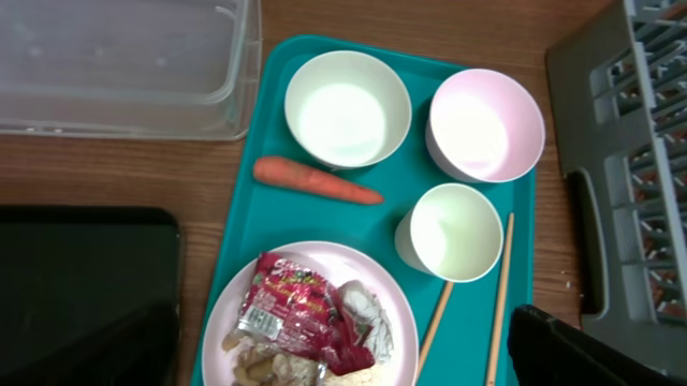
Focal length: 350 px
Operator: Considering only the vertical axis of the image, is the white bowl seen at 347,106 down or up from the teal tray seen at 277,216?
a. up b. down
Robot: a. up
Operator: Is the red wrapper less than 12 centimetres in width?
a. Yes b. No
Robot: a. Yes
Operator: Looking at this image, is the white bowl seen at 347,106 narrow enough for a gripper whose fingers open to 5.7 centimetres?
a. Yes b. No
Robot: b. No
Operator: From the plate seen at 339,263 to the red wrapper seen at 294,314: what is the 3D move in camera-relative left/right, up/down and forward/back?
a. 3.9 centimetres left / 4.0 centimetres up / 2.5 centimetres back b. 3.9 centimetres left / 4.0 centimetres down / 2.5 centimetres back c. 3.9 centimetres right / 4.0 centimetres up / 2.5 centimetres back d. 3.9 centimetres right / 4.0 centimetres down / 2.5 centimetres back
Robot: b. 3.9 centimetres left / 4.0 centimetres down / 2.5 centimetres back
